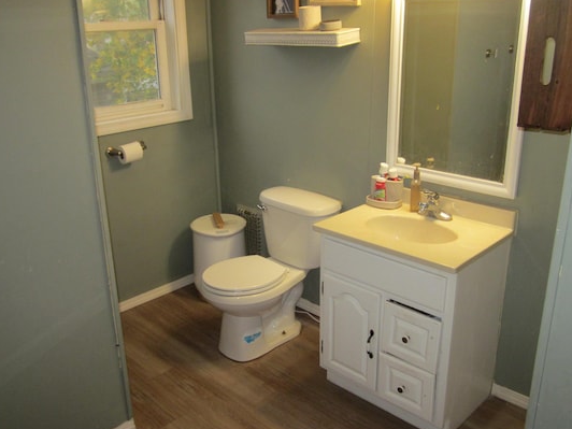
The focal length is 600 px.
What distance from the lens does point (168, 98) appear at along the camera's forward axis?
132 inches

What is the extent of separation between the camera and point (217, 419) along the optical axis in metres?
2.51

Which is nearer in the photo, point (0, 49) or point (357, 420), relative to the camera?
point (0, 49)

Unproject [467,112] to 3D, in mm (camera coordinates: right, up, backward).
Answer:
(722, 407, -2387)

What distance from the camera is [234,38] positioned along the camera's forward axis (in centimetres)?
322

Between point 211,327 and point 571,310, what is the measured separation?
6.68 feet

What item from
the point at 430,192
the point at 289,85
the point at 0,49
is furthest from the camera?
the point at 289,85

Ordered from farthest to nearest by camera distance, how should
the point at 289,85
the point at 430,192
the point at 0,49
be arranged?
the point at 289,85
the point at 430,192
the point at 0,49

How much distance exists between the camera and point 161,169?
3.35 meters

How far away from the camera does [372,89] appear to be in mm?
2662

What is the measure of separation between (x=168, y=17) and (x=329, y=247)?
1622 millimetres

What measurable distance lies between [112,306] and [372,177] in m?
1.22

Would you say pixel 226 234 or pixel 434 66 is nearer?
pixel 434 66

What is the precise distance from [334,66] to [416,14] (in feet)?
1.59

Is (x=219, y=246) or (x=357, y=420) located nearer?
(x=357, y=420)

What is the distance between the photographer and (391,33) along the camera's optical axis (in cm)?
250

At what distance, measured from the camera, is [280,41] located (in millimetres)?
2724

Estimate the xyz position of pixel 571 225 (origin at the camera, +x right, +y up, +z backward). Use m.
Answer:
(0.71, -0.03, -1.49)

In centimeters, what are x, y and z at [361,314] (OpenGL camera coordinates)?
(31, -40, -241)

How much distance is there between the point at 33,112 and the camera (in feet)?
6.16

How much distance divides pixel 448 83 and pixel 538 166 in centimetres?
49

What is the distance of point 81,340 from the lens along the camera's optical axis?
2181 millimetres

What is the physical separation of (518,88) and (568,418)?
1.18 meters
